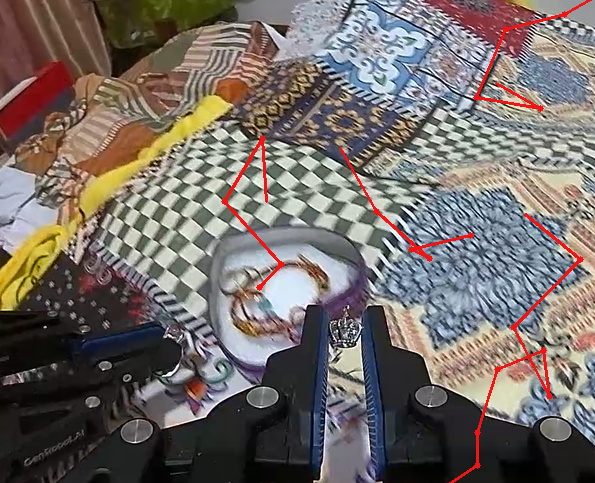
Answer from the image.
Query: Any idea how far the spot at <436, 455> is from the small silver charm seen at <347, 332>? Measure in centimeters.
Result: 17.8 cm.
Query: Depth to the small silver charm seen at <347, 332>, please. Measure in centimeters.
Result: 24.1 cm.
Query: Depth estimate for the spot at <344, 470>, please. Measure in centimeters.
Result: 15.8 cm.
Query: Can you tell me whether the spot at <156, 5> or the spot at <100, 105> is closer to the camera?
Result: The spot at <100, 105>.
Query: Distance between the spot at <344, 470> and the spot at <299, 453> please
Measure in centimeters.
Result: 11.0 cm.
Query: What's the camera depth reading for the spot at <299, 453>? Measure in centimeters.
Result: 7.0 cm.
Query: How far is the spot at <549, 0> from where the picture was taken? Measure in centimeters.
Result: 90.6 cm.
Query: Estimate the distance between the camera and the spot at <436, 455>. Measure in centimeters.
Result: 6.4 cm.
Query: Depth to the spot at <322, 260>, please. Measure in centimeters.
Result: 25.0 cm.
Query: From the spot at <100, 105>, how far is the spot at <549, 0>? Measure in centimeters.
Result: 132.3 cm.
